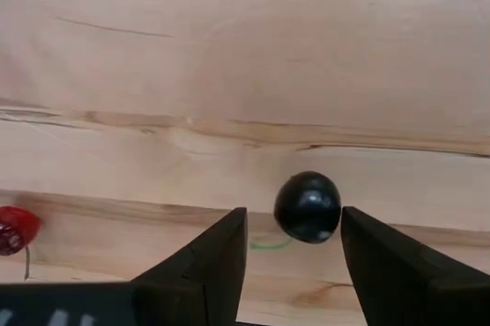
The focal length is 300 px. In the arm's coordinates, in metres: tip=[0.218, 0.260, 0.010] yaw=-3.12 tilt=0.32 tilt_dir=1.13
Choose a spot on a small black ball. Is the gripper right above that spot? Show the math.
Small black ball: pixel (308, 206)
Where the gripper would land: (299, 219)
Error right in the image: about 0.002 m
Error up in the image: about 0.004 m
Image right, in the arm's axes = (cos(yaw), sin(yaw)) = (cos(-3.12), sin(-3.12)) = (-1.000, -0.022)
Image up, in the arm's axes = (-sin(yaw), cos(yaw)) = (0.022, -1.000)
Move = error right * image right + error up * image up = 0.002 * (-1.000, -0.022) + 0.004 * (0.022, -1.000) = (-0.002, -0.004) m
New position = tip + move = (0.218, 0.260) + (-0.002, -0.004) = (0.216, 0.256) m
Length of the move = sqrt((-0.002)^2 + (-0.004)^2) = 0.004 m
Lined up (within 0.02 m)? 0.004 < 0.02, so yes
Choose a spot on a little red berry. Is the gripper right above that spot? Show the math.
Little red berry: pixel (5, 230)
Where the gripper would land: (299, 219)
Error right in the image: about -0.133 m
Error up in the image: about -0.025 m
Image right, in the arm's axes = (cos(yaw), sin(yaw)) = (cos(-3.12), sin(-3.12)) = (-1.000, -0.022)
Image up, in the arm's axes = (-sin(yaw), cos(yaw)) = (0.022, -1.000)
Move = error right * image right + error up * image up = -0.133 * (-1.000, -0.022) + (-0.025) * (0.022, -1.000) = (0.132, 0.028) m
New position = tip + move = (0.218, 0.260) + (0.132, 0.028) = (0.350, 0.288) m
Length of the move = sqrt(0.132^2 + 0.028^2) = 0.135 m
Lined up (within 0.02 m)? 0.135 >= 0.02, so no
